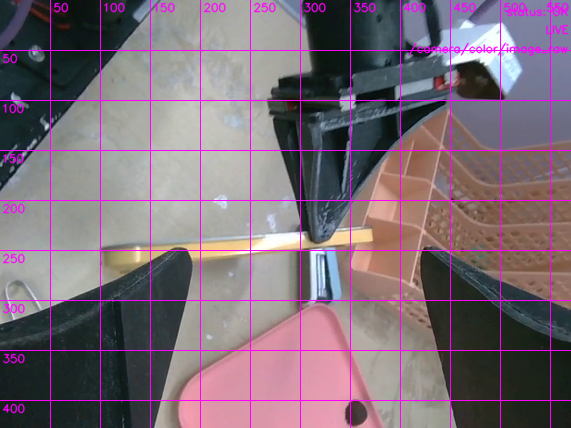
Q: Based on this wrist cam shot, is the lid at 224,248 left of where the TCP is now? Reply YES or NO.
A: YES
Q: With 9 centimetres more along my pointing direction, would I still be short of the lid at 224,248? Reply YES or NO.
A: NO
